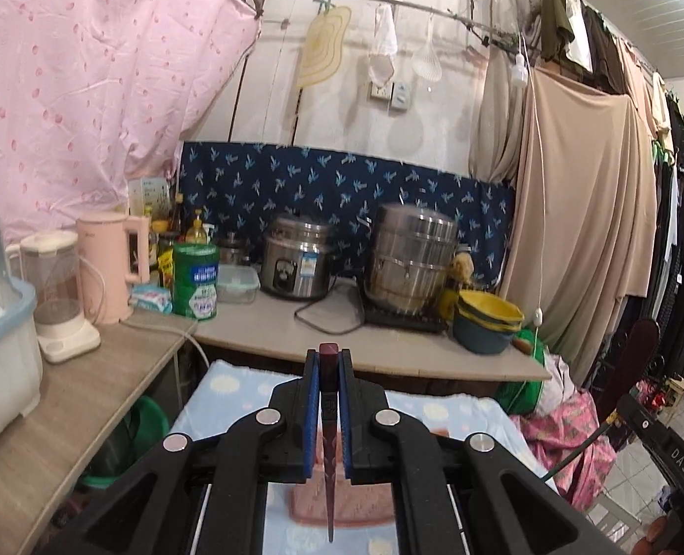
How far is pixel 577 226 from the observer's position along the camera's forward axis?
1.02m

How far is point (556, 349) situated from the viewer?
119.7 centimetres

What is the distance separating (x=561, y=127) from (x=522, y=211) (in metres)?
0.45

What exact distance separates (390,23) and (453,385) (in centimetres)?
132.1

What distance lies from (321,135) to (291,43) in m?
0.48

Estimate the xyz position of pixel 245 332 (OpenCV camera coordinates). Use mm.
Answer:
(-243, 140, 730)

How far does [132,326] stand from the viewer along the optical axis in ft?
1.85

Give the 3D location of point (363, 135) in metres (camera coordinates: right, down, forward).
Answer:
(0.095, -0.606, 1.197)

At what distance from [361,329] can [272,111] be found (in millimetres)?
972

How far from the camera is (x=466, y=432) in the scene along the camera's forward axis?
0.54 metres

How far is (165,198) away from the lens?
1.06 meters

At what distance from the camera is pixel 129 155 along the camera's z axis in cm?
77.5

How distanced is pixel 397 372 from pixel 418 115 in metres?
1.07

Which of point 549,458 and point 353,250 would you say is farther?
point 353,250

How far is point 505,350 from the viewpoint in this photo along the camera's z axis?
0.90 m

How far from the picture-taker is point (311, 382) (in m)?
0.10

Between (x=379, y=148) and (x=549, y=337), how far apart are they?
1204mm

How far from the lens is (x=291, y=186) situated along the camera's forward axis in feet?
3.75

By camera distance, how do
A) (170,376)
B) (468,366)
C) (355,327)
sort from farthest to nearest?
1. (355,327)
2. (468,366)
3. (170,376)

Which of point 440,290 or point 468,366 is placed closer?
point 468,366

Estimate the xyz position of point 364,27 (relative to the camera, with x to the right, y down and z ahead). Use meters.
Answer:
(0.119, -1.135, 1.038)

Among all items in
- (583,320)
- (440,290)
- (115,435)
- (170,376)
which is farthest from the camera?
(583,320)

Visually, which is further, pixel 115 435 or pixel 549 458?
pixel 549 458
